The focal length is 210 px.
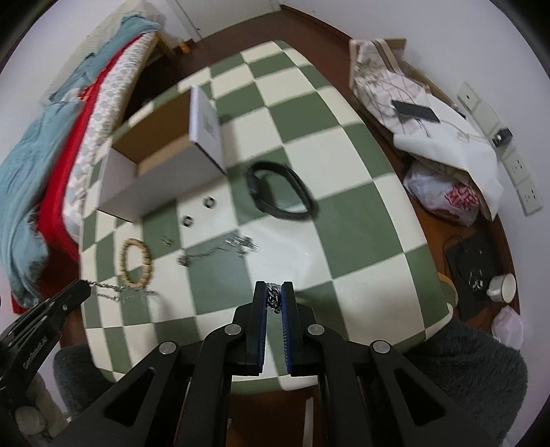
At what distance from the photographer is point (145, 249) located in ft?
0.826

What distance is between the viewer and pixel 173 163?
196 millimetres

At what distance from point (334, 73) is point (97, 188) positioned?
3.600 ft

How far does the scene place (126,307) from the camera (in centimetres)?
24.5

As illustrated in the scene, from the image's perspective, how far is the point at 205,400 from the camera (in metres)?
0.040

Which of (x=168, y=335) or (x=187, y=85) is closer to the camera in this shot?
(x=168, y=335)

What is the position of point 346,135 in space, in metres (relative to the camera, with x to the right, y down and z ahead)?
(0.086, -0.116, 0.220)

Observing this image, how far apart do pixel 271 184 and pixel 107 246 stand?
1.001 ft

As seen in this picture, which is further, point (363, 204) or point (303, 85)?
point (303, 85)

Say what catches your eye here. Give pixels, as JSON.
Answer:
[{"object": "thin silver necklace", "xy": [117, 291]}]

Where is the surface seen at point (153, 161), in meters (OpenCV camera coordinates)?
(-0.199, -0.119, 0.295)

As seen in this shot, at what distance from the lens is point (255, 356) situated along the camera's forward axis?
2.52 inches

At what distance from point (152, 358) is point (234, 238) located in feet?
0.576

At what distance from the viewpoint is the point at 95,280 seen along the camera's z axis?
28.1 cm

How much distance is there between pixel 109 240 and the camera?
0.288 meters

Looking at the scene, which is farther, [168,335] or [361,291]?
[168,335]

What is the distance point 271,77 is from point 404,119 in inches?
16.78

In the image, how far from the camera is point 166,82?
48.08 inches
